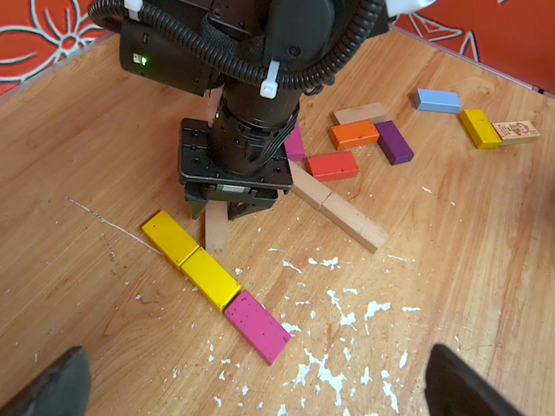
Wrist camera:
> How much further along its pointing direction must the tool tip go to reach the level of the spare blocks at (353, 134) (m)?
0.364m
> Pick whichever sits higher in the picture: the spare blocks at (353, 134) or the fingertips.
The spare blocks at (353, 134)
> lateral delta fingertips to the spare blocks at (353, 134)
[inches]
Right: 5.1in
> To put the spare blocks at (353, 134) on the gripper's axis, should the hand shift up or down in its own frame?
Down
